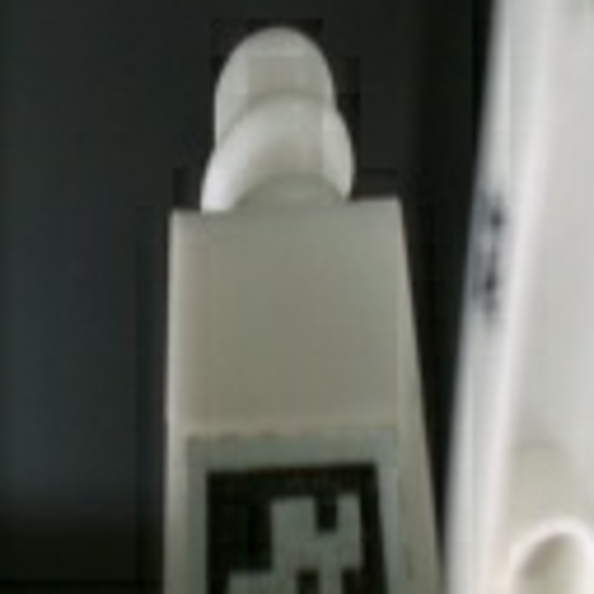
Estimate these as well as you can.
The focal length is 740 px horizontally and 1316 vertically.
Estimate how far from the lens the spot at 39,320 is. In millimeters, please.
It's about 245 millimeters away.

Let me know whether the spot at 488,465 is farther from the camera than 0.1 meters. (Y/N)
Y

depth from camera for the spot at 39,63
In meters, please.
Roughly 0.228 meters from the viewpoint.

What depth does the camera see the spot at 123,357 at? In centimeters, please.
I'd estimate 24.9 centimeters.

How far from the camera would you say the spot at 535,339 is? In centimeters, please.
Looks like 24.7 centimeters.

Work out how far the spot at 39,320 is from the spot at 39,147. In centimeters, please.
3.4 centimeters

